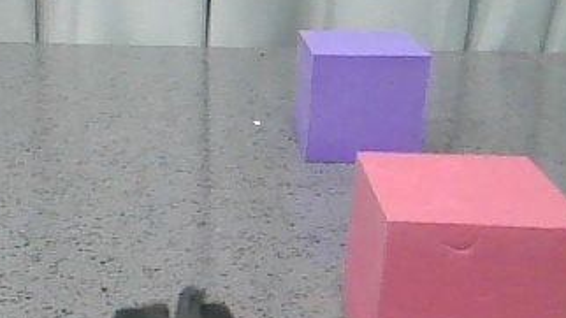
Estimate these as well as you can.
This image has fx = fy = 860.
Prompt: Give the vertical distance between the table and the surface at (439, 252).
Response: about 5.1 centimeters

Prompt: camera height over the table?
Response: about 16.5 centimeters

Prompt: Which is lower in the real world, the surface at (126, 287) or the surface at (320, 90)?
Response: the surface at (126, 287)

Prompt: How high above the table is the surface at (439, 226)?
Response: about 5.9 centimeters

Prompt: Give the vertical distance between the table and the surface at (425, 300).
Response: about 3.4 centimeters

